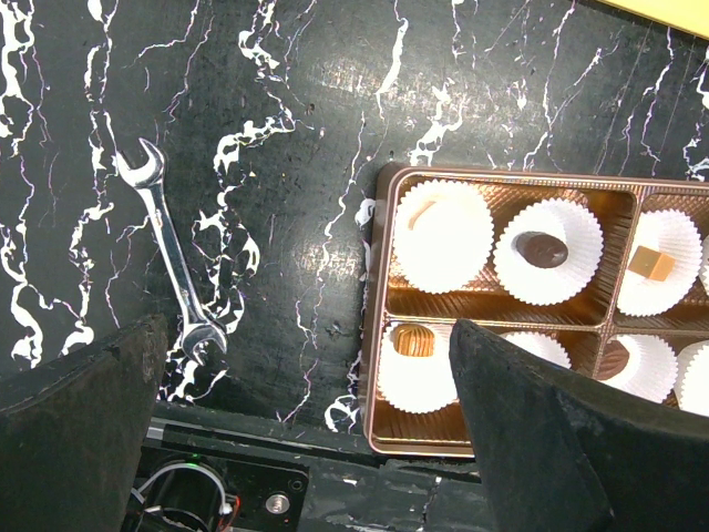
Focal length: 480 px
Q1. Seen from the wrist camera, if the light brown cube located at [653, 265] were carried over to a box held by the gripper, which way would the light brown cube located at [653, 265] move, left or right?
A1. left

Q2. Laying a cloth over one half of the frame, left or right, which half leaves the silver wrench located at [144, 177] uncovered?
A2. right

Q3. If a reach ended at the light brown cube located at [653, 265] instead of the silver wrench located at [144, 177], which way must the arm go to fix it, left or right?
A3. left

